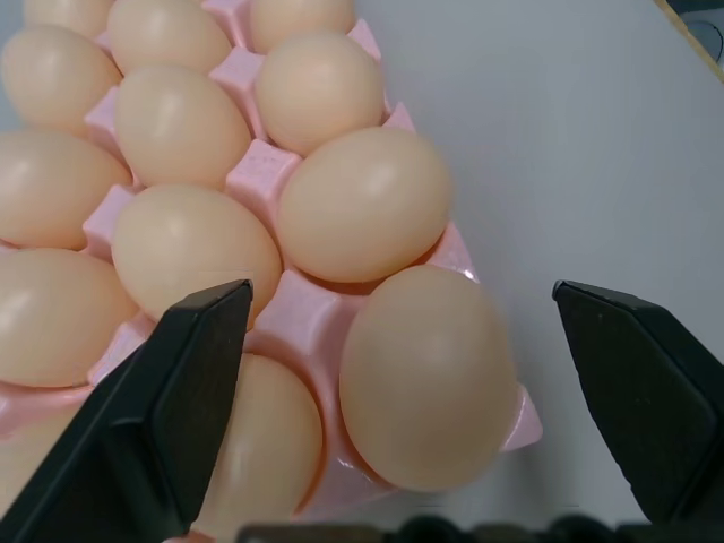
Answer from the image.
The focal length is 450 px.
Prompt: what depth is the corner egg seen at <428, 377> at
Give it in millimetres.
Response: 84 millimetres

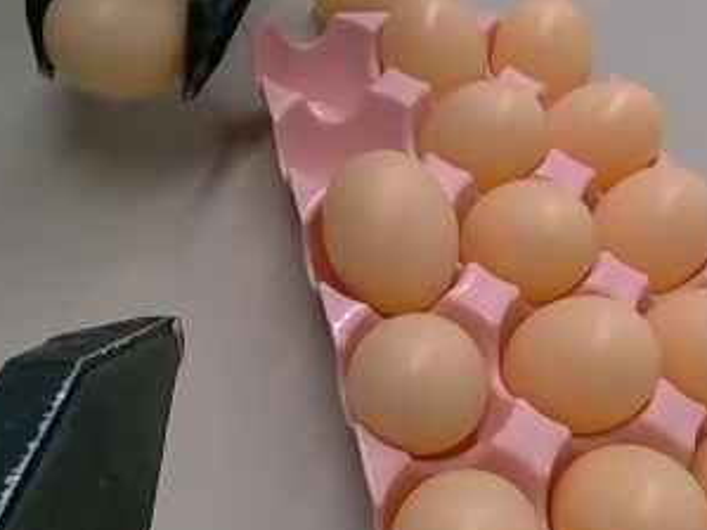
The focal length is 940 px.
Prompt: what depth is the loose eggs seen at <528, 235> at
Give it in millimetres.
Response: 278 millimetres

